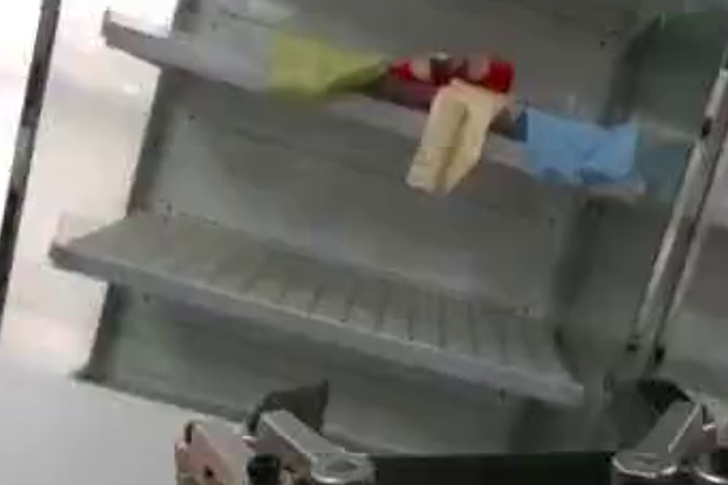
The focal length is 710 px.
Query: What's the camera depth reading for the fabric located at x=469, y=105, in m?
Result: 1.105 m, roughly.
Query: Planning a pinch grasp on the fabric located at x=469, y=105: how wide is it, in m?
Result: Looks like 0.097 m.
